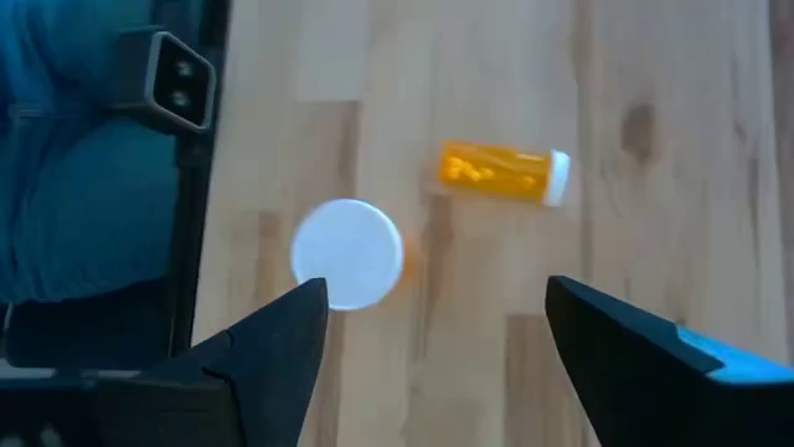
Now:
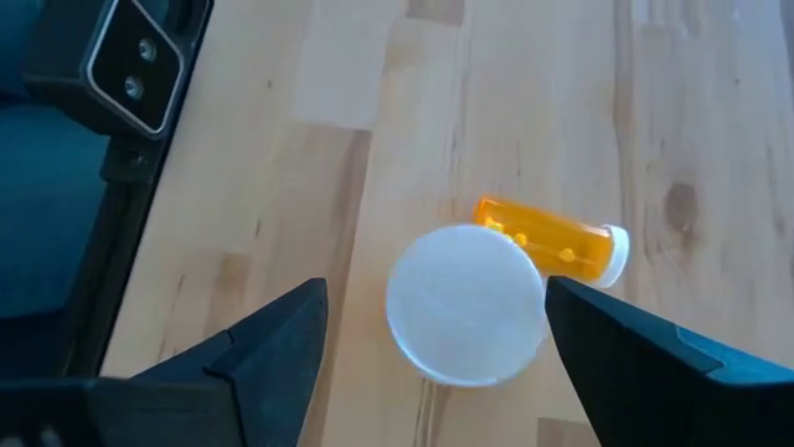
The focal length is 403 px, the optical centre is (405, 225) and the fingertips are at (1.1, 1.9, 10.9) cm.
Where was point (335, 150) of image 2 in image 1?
[334, 120]
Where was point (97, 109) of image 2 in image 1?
[160, 120]
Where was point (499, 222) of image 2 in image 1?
[463, 161]
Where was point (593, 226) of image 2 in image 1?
[539, 154]
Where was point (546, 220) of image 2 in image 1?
[500, 154]
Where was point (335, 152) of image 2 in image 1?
[334, 121]
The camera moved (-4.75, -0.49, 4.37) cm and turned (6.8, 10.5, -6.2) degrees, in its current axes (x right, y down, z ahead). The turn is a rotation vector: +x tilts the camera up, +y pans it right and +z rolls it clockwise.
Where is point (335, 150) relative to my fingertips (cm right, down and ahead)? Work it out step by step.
Same point in image 1: (334, 120)
Lens distortion: small
Corrected for the turn = (334, 120) rotated by (-6.8, -10.5, 6.2) degrees = (267, 155)
Parallax in x = 267 − 335 = -68 px
Pixels from centre = 267 − 405 = -138 px
Depth = (focal length × move right − pixels from centre × move ahead) / parallax = (403 × (-4.75) − (-138) × 4.37) / (-68) = (-1914.25 − (-603.06)) / (-68) = -1311.19 / (-68) = 19.3 cm
Right of the camera = (x − centre x) × depth / focal length = (335 − 405) × 19.3 / 403 = -3.4 cm
Down from the camera = (y − centre y) × depth / focal length = (150 − 225) × 19.3 / 403 = -3.6 cm
Offset = (right, down, depth) − fingertips = (-3.4, -3.6, 19.3) − (1.1, 1.9, 10.9) = (-4.5, -5.5, 8.4) cm
Is that point where the fingertips would close? no
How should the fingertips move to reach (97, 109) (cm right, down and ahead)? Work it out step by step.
Same point in image 1: (160, 120)
Lens distortion: small
Corrected for the turn = (160, 120) rotated by (-6.8, -10.5, 6.2) degrees = (67, 126)
Parallax in x = 67 − 97 = -30 px
Pixels from centre = 67 − 405 = -338 px
Depth = (focal length × move right − pixels from centre × move ahead) / parallax = (403 × (-4.75) − (-338) × 4.37) / (-30) = (-1914.25 − (-1477.06)) / (-30) = -437.19 / (-30) = 14.6 cm
Right of the camera ≈ -11.3 cm
Down from the camera ≈ -4.3 cm
Offset = (right, down, depth) − fingertips = (-11.3, -4.3, 14.6) − (1.1, 1.9, 10.9) = (-12.4, -6.2, 3.7) cm
Is that point where the fingertips would close? no
